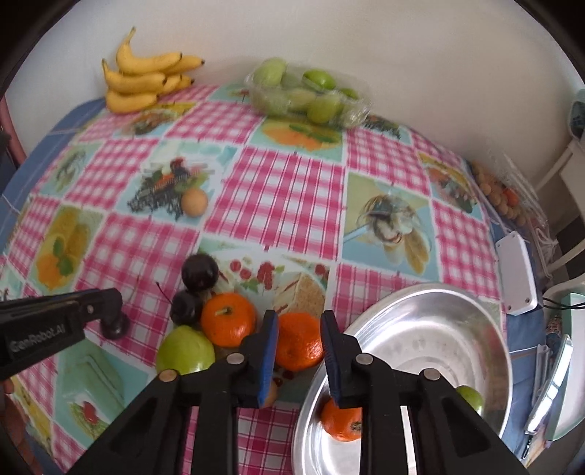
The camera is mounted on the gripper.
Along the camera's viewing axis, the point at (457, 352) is 16.9 centimeters out.
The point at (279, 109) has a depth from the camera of 26.4 centimeters.
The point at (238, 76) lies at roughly 31.7 centimeters from the camera.
